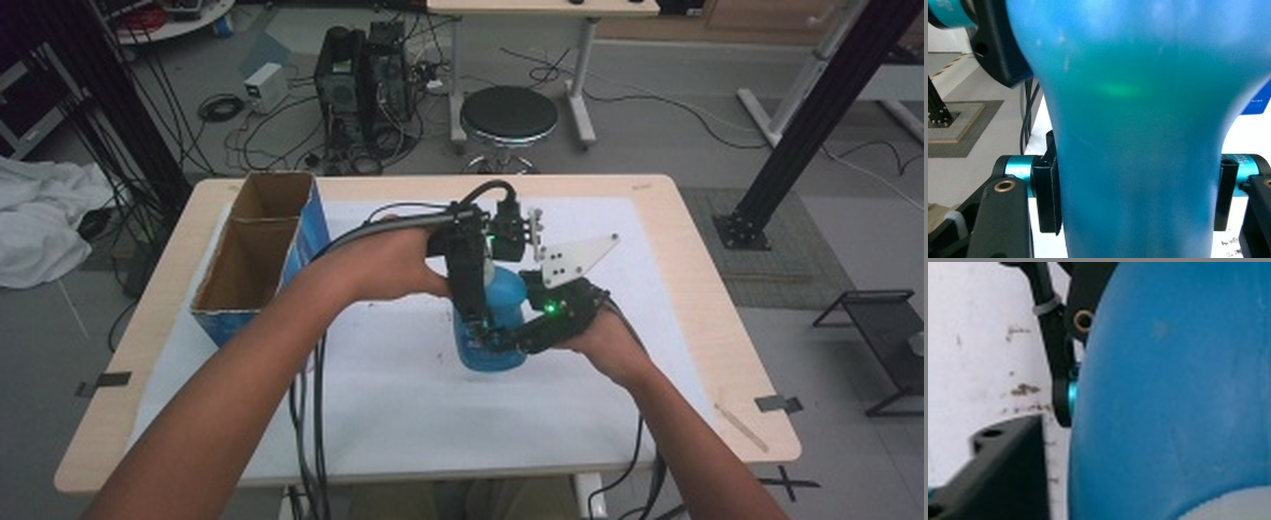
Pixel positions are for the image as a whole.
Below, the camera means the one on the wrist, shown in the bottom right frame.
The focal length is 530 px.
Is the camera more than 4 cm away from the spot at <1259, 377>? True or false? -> true
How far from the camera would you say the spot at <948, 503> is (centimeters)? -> 7.6
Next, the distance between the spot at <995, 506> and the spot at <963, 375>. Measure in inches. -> 9.9
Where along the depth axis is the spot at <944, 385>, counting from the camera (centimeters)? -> 33.1
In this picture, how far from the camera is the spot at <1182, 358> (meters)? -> 0.072
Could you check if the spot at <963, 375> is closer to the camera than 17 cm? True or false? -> false
